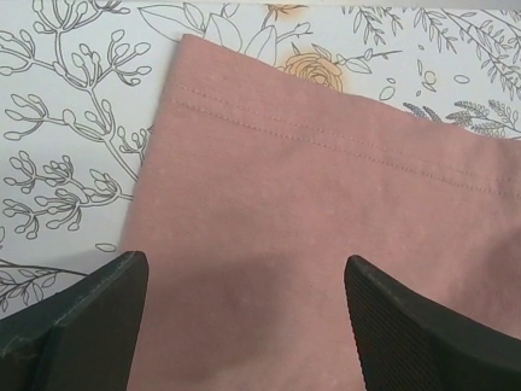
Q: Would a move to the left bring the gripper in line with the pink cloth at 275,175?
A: no
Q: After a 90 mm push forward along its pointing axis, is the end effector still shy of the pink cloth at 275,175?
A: no
